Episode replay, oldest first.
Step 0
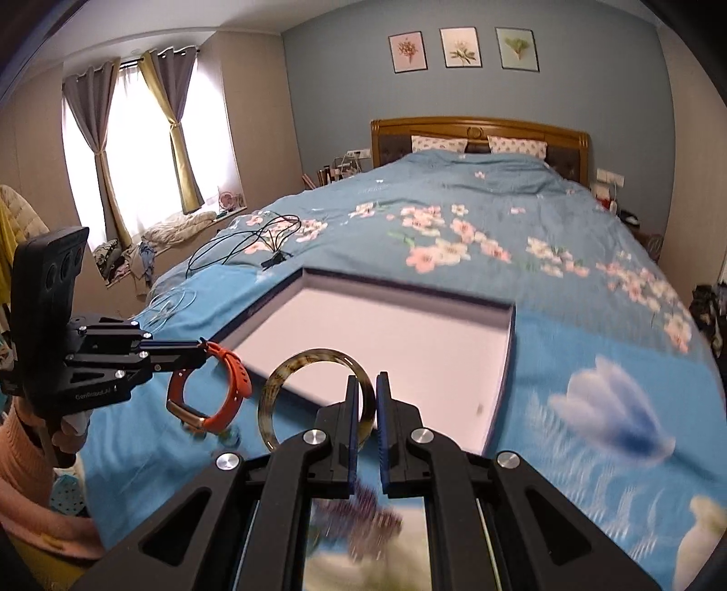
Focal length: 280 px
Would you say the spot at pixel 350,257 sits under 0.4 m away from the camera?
No
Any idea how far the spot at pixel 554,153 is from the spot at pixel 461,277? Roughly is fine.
1.8 m
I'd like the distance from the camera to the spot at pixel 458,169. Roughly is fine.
1.5 m
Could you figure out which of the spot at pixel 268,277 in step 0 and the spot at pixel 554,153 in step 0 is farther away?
The spot at pixel 554,153 in step 0
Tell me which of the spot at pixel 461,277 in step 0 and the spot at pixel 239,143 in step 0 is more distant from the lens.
The spot at pixel 239,143 in step 0
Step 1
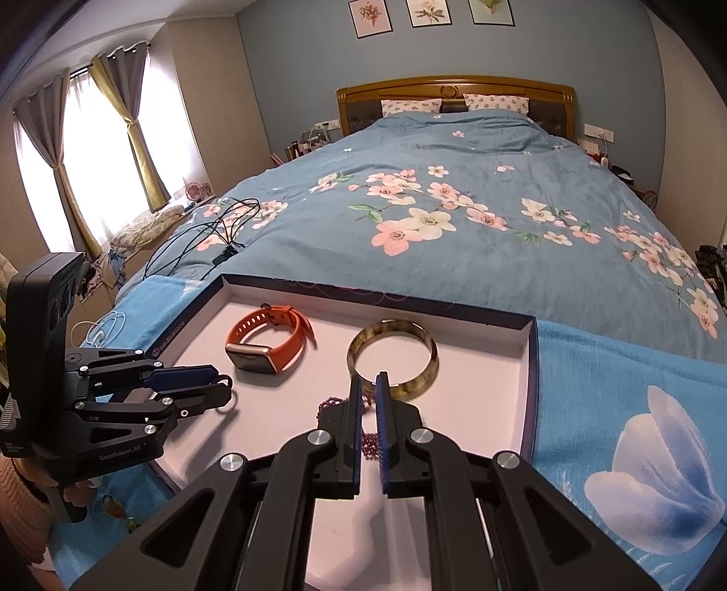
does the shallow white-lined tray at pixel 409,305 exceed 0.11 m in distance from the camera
Yes
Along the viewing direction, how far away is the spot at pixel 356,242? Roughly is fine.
0.4 m
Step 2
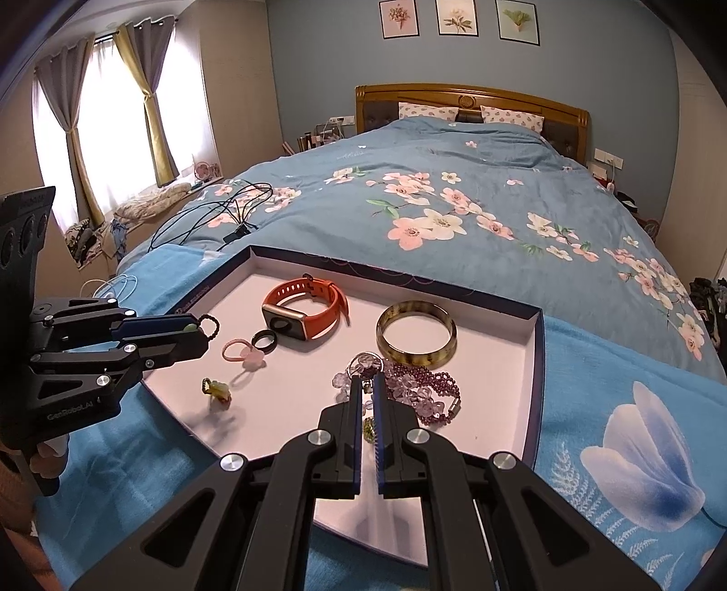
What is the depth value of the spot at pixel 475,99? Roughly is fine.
1.4 m
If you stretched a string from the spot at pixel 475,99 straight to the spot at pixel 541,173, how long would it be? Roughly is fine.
1.0 m
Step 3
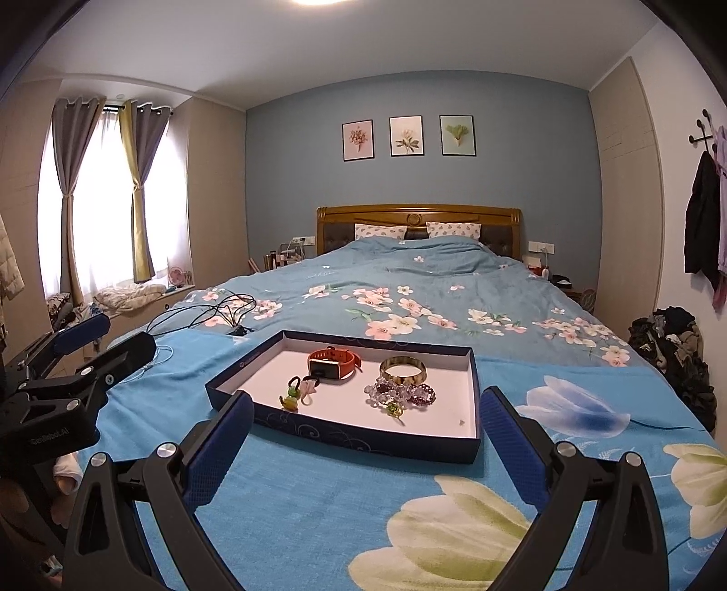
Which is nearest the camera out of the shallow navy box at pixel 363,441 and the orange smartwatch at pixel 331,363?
The shallow navy box
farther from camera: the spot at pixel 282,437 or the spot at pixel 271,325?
The spot at pixel 271,325
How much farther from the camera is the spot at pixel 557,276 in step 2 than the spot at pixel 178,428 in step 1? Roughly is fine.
0.2 m
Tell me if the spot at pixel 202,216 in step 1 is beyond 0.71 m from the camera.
Yes
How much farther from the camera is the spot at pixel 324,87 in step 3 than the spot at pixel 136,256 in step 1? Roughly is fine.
0.6 m
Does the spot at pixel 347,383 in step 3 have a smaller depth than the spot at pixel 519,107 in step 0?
Yes
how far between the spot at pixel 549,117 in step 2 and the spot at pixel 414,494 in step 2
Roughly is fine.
2.2 m
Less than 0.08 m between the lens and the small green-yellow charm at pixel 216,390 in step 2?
No
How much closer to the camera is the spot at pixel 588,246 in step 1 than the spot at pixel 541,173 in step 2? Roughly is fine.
0.6 m
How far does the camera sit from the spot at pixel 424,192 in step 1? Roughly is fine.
0.6 m
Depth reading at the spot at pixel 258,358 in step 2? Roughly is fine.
0.2 m
